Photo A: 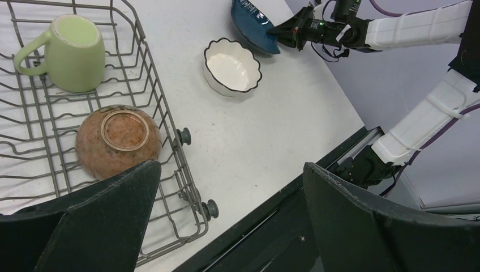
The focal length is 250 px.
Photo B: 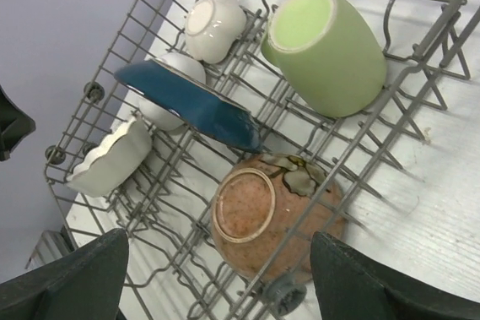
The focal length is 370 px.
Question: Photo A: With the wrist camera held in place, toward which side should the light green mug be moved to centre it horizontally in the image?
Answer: Right

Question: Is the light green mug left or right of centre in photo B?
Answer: Right

